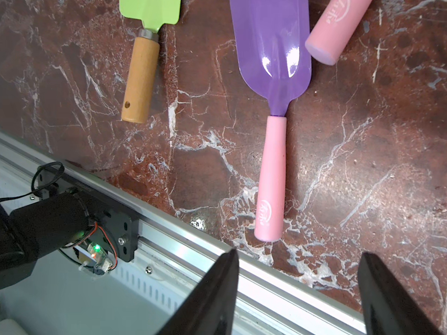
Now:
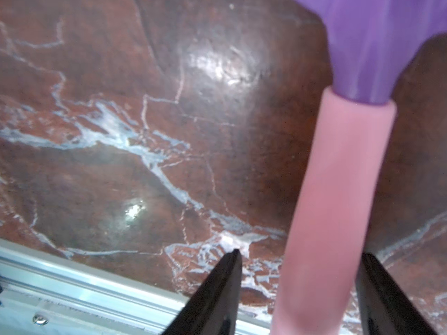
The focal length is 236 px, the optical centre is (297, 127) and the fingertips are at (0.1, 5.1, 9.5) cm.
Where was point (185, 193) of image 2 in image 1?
[231, 166]
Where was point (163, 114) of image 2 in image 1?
[229, 132]
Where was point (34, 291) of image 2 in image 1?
[152, 248]
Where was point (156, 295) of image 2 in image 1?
[210, 243]
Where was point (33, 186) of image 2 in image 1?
[179, 170]
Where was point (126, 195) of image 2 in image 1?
[211, 170]
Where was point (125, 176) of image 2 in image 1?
[212, 160]
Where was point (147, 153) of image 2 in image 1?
[221, 149]
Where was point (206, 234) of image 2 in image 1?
[237, 190]
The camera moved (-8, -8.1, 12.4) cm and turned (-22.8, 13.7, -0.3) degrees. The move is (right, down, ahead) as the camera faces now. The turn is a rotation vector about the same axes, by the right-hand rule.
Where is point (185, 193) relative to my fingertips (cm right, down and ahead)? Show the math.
Match in image 1: (231, 166)
Lens distortion: small
Without the rotation = (231, 166) rotated by (22.8, -13.7, 0.3) degrees = (162, 69)
Disparity in y = 69 - 193 = -124 px
Pixels from centre = 69 - 127 = -58 px
Depth = (focal length * move down - pixels from centre * move ahead) / disparity = (236 * (-8.1) - (-58) * 12.4) / (-124) = (-1911.6 - (-719.2)) / (-124) = -1192.4 / (-124) = 9.6 cm
Right of the camera: about -4.6 cm
Down from the camera: about 2.5 cm
From the fingertips = (right, down, depth) - fingertips = (-4.6, 2.5, 9.6) - (0.1, 5.1, 9.5) = (-4.7, -2.6, 0.1) cm
Between the fingers? no
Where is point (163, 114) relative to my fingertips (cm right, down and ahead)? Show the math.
Match in image 1: (229, 132)
Lens distortion: small
Without the rotation = (229, 132) rotated by (22.8, -13.7, 0.3) degrees = (153, 27)
Disparity in y = 27 - 114 = -87 px
Pixels from centre = 27 - 127 = -100 px
Depth = (focal length * move down - pixels from centre * move ahead) / disparity = (236 * (-8.1) - (-100) * 12.4) / (-87) = (-1911.6 - (-1240)) / (-87) = -671.6 / (-87) = 7.7 cm
Right of the camera = (x - centre x) * depth / focal length = (163 - 297) * 7.7 / 236 = -4.4 cm
Down from the camera = (y - centre y) * depth / focal length = (114 - 127) * 7.7 / 236 = -0.4 cm
From the fingertips = (right, down, depth) - fingertips = (-4.4, -0.4, 7.7) - (0.1, 5.1, 9.5) = (-4.5, -5.5, -1.8) cm
Between the fingers? no
